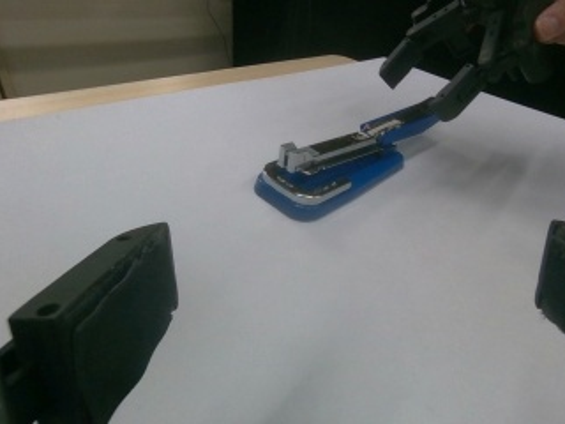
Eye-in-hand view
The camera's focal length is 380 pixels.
From the viewpoint of this photo, the spot at (323, 193) is 26cm away.
From the viewpoint of this photo, the spot at (6, 52) is 120cm away.
The distance between the lens and the spot at (398, 156) is 32cm.
From the spot at (177, 145) to the spot at (6, 52) it is 122cm.
The spot at (145, 174) sits 29cm from the camera.
Measured from the camera, the closer of the spot at (177, 145) and the spot at (514, 341) is the spot at (514, 341).
The range from the camera to the spot at (73, 152) is 30cm.
